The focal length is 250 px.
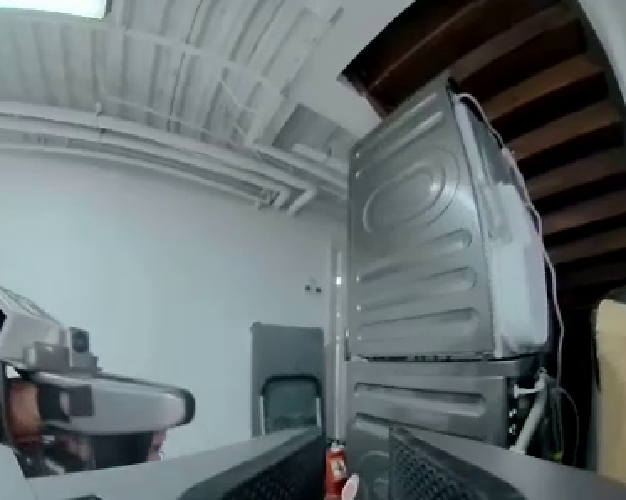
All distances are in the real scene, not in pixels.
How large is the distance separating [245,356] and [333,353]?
0.798 m

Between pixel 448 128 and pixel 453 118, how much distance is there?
0.037m

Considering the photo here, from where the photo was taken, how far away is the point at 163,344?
5.439ft

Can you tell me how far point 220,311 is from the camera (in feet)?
6.343

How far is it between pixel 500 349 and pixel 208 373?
1.894 m

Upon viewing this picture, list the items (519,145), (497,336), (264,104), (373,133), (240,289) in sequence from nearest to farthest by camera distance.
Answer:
1. (497,336)
2. (373,133)
3. (519,145)
4. (264,104)
5. (240,289)

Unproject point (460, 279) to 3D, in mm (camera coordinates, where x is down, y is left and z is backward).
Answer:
(57, -324, -496)

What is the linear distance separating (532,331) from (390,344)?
359mm

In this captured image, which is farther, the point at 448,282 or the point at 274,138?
the point at 274,138

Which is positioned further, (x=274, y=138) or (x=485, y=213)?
(x=274, y=138)

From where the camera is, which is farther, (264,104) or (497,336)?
(264,104)

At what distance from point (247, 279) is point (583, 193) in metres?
2.501

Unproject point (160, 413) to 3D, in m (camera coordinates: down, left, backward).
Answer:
(0.095, 0.100, -0.130)

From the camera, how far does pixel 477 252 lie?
47.7 cm

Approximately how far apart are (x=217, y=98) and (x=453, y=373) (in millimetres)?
2183

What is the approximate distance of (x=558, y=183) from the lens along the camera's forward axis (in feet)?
3.547

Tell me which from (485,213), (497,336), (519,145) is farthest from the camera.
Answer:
(519,145)

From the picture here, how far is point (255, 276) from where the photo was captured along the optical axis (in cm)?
218.3

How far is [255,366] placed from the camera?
1.749 meters

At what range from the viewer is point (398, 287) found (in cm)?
64.6

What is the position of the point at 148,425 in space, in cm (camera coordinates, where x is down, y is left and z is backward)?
(10.1, 10.8, -12.5)

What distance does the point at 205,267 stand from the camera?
2.009 metres

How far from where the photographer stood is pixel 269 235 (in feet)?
7.834
